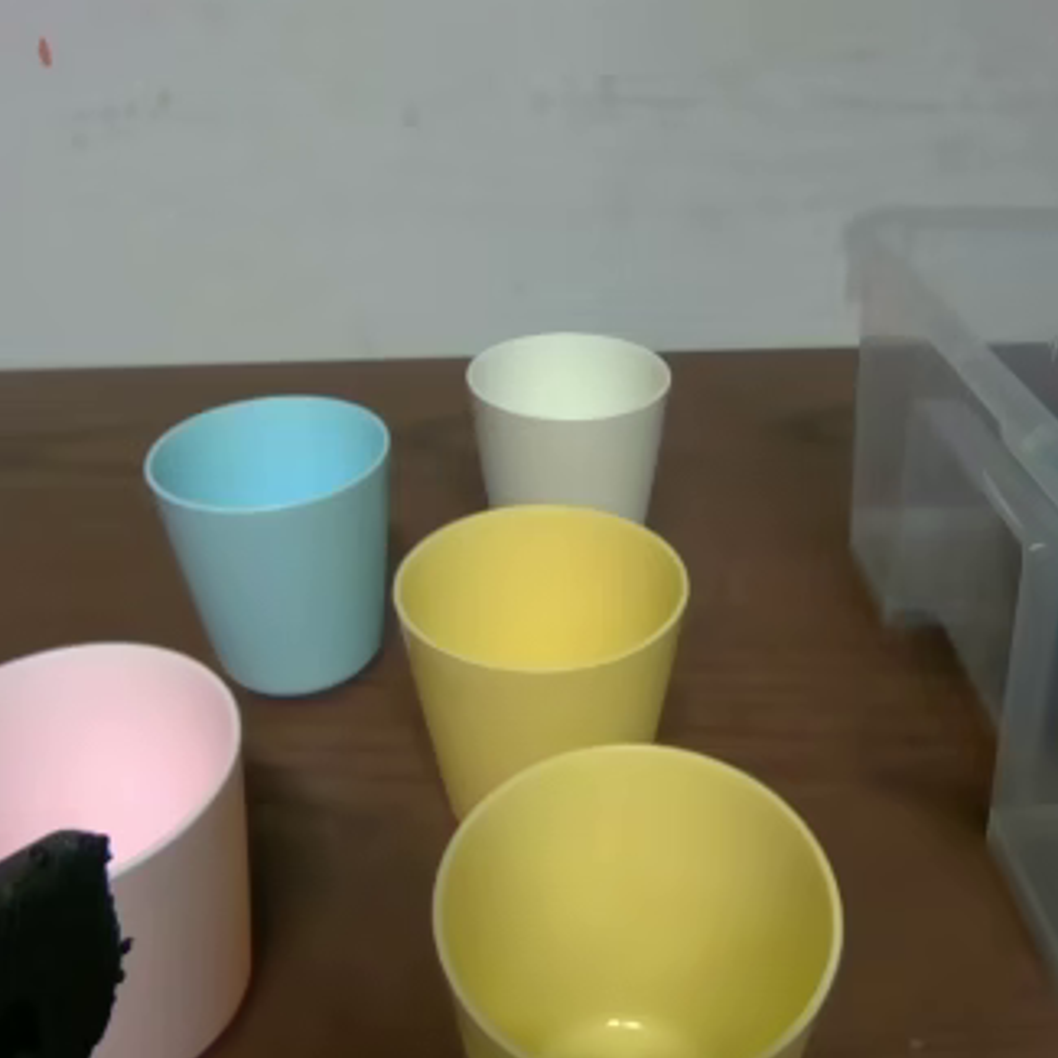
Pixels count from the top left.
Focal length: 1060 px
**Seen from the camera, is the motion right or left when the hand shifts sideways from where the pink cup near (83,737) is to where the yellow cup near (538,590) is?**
right

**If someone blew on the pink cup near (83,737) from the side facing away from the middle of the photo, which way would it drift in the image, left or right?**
right

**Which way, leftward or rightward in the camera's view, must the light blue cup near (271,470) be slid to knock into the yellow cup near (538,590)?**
rightward

